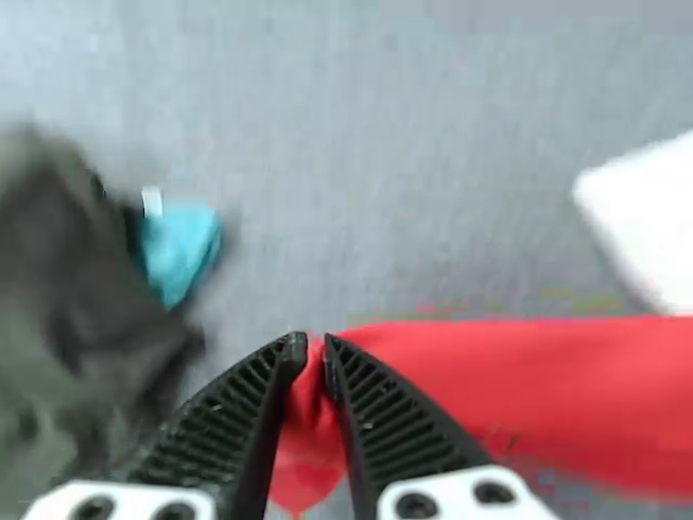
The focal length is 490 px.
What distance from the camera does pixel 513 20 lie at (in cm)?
43.3

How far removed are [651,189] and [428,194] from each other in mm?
170

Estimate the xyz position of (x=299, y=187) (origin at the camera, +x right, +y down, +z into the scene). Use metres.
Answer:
(-0.027, -0.051, 0.370)

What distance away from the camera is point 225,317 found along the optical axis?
335 millimetres

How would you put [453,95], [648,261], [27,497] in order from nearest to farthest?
1. [27,497]
2. [648,261]
3. [453,95]

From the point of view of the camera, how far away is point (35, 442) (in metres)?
0.28

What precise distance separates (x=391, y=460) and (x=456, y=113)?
14.04 inches

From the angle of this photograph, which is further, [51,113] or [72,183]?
[51,113]

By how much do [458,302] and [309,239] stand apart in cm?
11.5

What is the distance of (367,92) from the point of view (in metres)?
0.40

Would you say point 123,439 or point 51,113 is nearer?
point 123,439

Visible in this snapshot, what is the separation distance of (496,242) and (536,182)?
61 millimetres

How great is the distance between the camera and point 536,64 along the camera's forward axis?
418mm

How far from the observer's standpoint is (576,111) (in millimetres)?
403

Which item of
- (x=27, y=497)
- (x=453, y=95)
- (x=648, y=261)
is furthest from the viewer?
(x=453, y=95)

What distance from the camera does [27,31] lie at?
16.12 inches

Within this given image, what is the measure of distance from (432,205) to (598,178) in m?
0.13

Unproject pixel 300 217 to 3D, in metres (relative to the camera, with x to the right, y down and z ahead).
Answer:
(-0.026, -0.028, 0.362)

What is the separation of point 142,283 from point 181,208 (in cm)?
7.5

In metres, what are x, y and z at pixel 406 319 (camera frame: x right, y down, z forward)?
(0.049, 0.044, 0.340)

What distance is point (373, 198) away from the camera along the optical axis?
36.9cm

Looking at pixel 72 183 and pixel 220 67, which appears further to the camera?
pixel 220 67

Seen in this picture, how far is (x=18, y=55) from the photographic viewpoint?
1.319 ft
